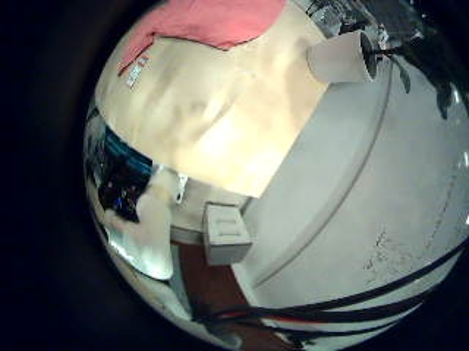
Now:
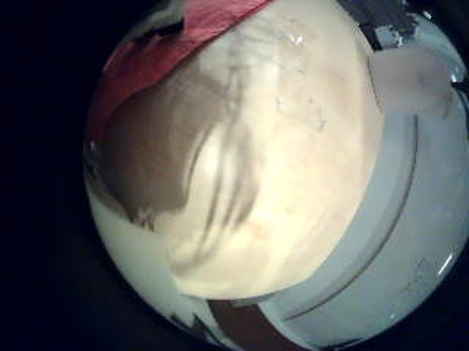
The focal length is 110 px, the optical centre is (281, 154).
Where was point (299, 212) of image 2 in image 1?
[242, 107]
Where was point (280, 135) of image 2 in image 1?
[236, 77]
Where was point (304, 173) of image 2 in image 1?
[244, 90]
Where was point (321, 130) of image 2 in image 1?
[253, 78]
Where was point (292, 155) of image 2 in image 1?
[240, 83]
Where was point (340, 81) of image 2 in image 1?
[269, 61]
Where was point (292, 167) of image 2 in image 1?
[239, 87]
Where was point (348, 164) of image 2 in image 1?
[272, 97]
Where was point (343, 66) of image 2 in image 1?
[274, 54]
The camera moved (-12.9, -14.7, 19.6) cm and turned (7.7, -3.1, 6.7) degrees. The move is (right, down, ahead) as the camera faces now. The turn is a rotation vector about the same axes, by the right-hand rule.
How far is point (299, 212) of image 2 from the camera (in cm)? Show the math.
Match in image 1: (242, 107)
Lens distortion: too large to triangulate
Depth by eye ≈ 11.4 cm
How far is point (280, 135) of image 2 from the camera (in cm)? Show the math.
Match in image 1: (236, 77)
Lens distortion: too large to triangulate
Depth by eye ≈ 8.5 cm
